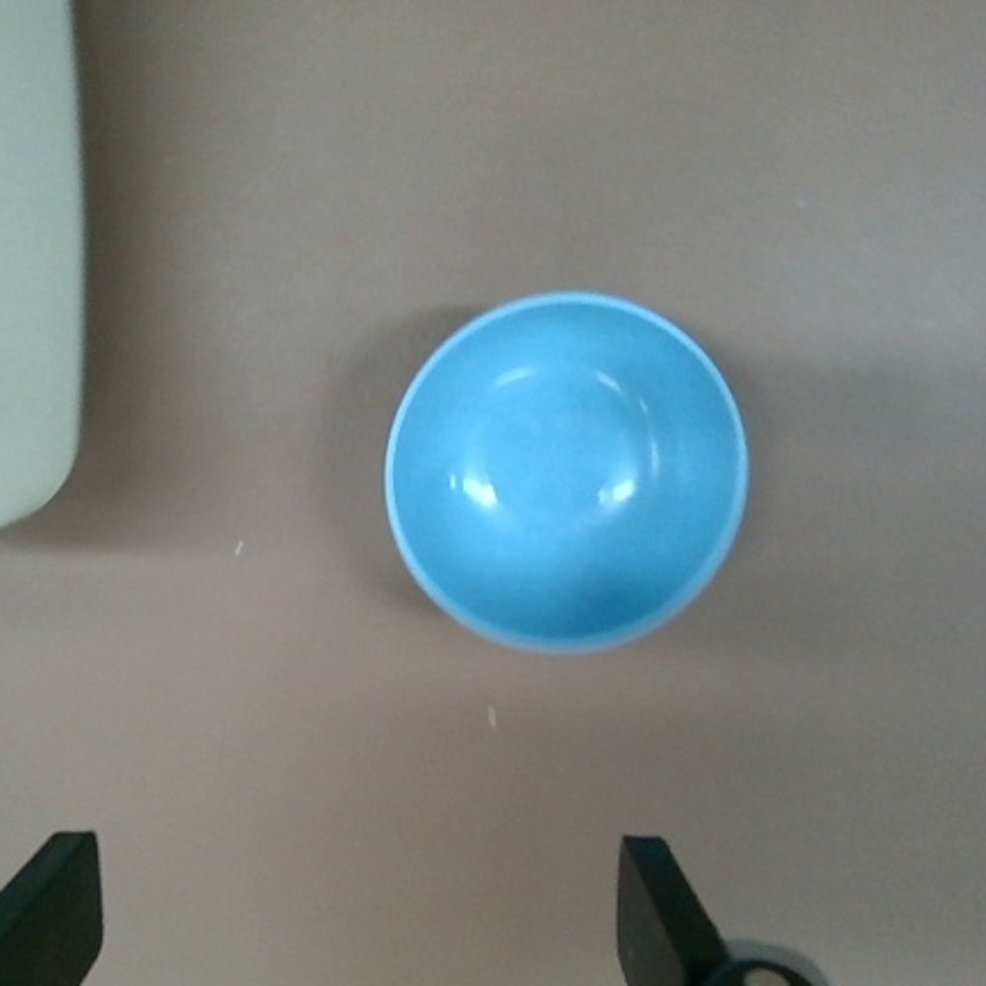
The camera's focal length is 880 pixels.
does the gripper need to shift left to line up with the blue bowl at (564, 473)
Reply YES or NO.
NO
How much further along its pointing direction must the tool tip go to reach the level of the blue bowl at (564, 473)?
8.3 inches
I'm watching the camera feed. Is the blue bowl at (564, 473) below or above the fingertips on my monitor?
above
